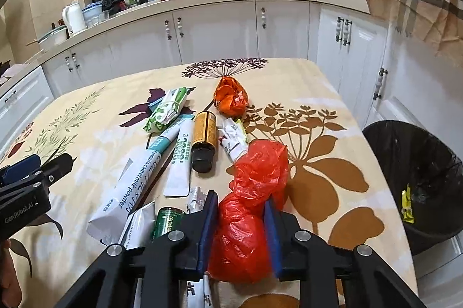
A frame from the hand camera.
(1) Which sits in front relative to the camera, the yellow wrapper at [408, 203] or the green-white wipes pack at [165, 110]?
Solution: The green-white wipes pack
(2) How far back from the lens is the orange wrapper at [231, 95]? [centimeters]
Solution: 24.1 cm
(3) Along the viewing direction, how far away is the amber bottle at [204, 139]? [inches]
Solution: 7.7 in
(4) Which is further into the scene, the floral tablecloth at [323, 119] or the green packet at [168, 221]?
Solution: The floral tablecloth
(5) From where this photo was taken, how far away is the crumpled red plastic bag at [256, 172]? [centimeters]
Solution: 12.5 cm
